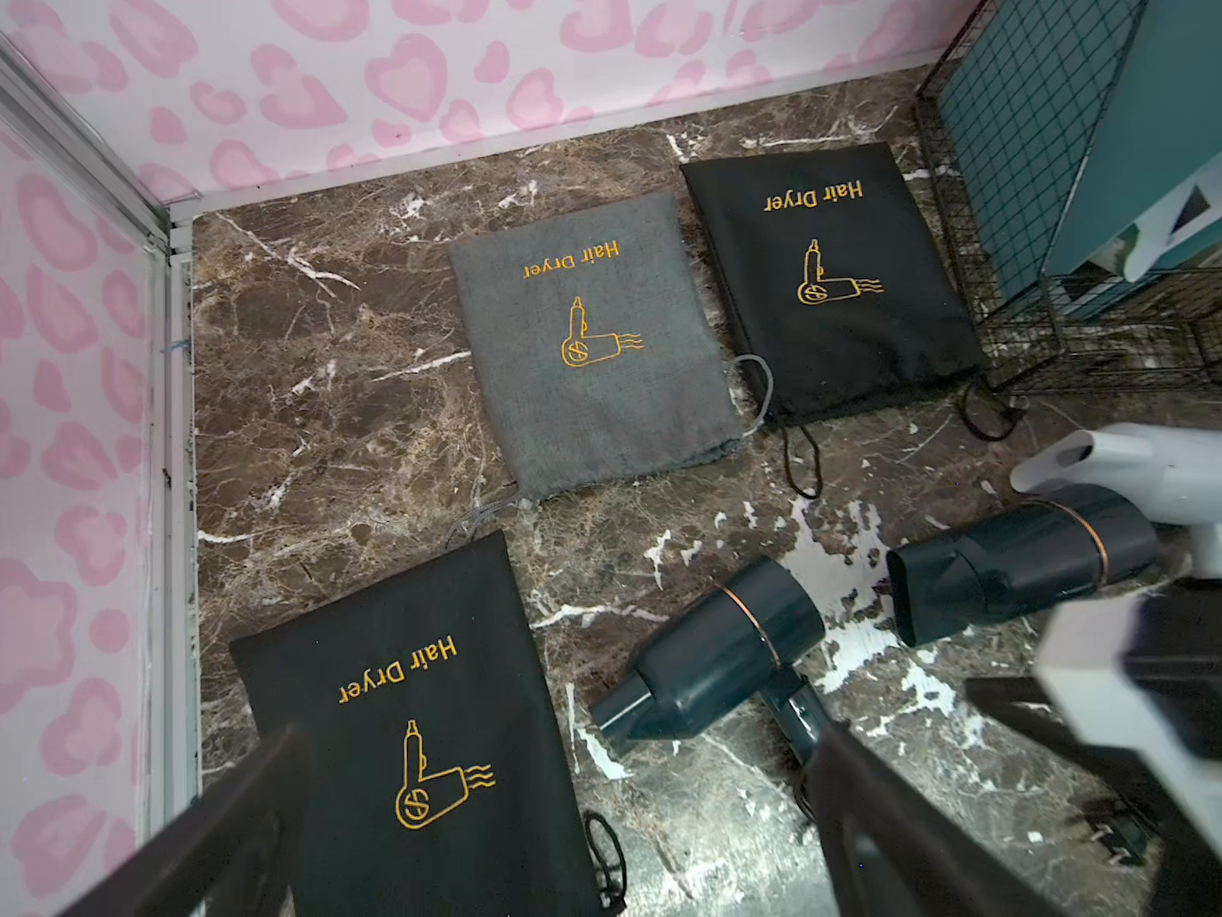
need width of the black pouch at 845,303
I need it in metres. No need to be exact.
~0.20 metres.

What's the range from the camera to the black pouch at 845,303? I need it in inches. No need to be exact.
~18 inches.

